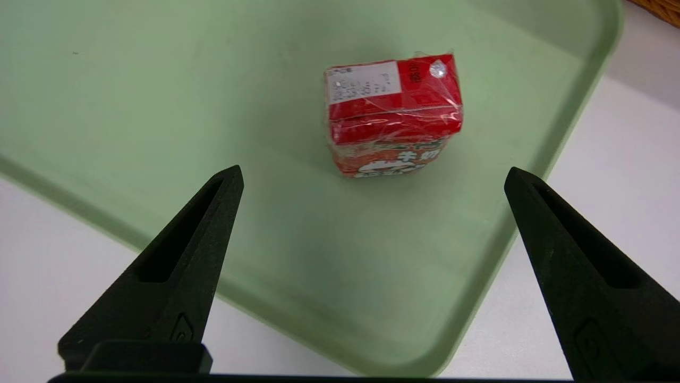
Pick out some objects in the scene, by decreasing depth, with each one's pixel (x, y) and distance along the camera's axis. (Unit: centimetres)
- green plastic tray: [116, 113], 21.5 cm
- red snack box: [393, 117], 11.7 cm

